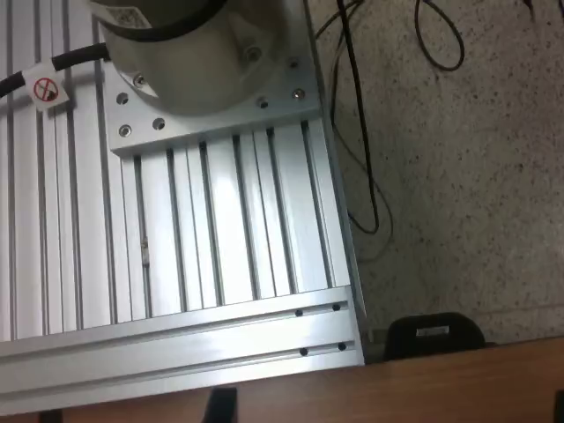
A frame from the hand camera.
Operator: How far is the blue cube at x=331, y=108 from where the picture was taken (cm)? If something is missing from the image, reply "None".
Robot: None
Operator: Where in the image do you see a ribbed aluminium plate, and how far from the camera (in cm)? If something is missing from the image, reply "None".
Robot: x=221, y=248, 44.7 cm
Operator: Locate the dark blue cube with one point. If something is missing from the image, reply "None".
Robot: None
